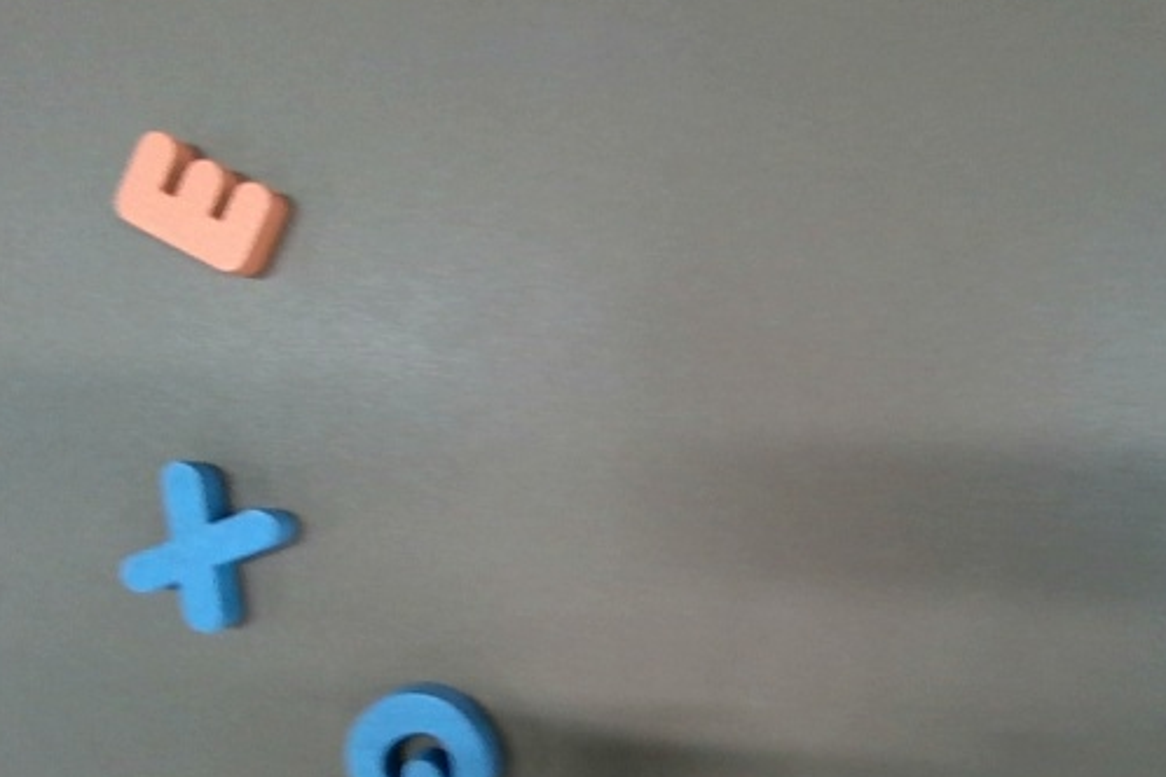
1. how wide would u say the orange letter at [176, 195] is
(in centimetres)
2.0
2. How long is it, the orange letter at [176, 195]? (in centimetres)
3.4
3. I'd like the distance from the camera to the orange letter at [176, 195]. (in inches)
7.6
